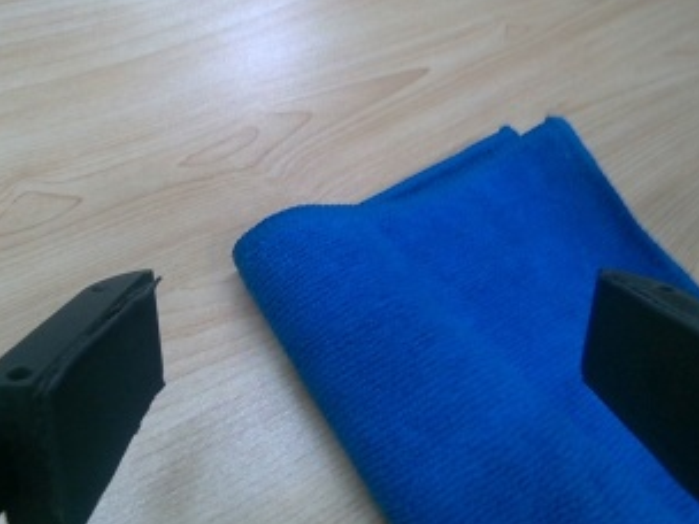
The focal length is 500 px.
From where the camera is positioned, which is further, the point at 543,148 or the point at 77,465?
the point at 543,148

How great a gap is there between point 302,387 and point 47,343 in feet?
0.313

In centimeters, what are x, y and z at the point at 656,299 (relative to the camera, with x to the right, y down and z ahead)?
(5.1, 0.6, 8.6)

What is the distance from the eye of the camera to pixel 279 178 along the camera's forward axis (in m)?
0.194

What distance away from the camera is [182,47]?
223mm

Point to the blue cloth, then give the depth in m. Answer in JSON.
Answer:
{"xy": [474, 334], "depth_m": 0.155}

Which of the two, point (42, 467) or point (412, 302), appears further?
point (412, 302)

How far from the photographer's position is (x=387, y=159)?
21.1 centimetres

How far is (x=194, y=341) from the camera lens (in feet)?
0.500

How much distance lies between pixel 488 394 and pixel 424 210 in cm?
8.0

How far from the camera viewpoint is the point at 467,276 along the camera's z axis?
18.4cm

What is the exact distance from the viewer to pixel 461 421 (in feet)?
0.435

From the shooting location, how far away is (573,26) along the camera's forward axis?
30.2cm

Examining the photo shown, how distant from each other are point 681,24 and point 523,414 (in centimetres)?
31.8

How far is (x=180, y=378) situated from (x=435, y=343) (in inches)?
2.97

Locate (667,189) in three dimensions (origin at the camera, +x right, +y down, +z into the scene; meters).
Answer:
(0.147, -0.033, 0.239)

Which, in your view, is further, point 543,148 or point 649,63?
point 649,63

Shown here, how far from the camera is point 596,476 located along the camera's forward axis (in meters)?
0.131
